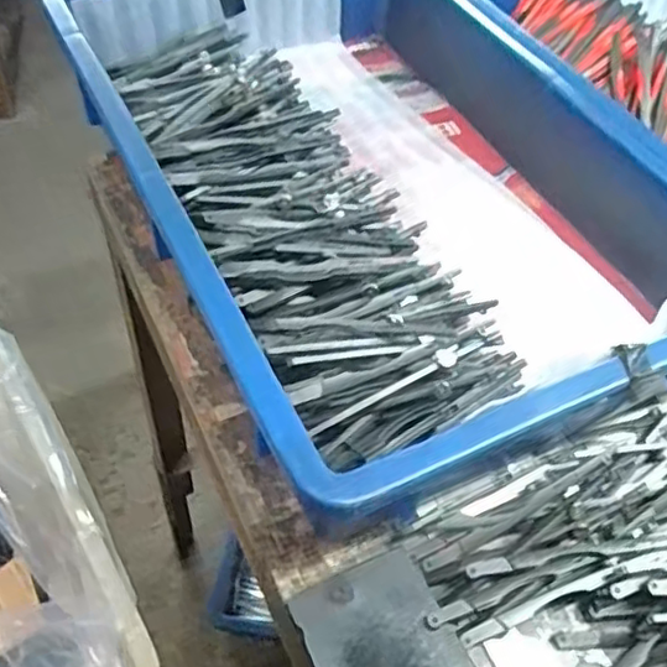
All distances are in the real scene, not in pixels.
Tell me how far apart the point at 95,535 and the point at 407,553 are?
1.233ft

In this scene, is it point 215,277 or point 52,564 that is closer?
point 215,277

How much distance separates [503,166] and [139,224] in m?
0.256

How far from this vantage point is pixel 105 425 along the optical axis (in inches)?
42.24

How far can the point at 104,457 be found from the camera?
1045 millimetres

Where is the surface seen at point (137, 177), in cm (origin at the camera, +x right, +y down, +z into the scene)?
(-9.8, -7.8, 37.6)

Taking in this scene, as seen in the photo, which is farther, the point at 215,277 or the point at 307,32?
the point at 307,32

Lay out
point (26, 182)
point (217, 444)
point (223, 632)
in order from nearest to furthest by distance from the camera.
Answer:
point (217, 444) → point (223, 632) → point (26, 182)

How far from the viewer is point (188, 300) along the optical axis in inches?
16.96

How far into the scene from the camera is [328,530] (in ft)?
1.158

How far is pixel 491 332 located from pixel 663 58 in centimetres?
28.7

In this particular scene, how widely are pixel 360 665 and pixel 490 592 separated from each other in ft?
0.206

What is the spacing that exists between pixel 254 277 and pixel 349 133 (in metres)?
0.213

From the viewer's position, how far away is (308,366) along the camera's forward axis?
33.3 cm

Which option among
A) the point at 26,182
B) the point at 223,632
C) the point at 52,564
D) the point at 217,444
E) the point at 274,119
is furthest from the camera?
the point at 26,182

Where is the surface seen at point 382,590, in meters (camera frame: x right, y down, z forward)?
(0.022, 0.112, 0.323)

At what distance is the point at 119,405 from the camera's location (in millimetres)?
1098

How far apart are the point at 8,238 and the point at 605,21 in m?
1.028

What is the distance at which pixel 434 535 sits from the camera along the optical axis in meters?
0.347

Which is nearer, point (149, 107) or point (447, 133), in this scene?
point (149, 107)

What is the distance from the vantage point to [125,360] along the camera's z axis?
1151 millimetres

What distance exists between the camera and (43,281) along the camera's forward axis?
4.078ft

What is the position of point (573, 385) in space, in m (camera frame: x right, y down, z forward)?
(0.105, 0.023, 0.323)
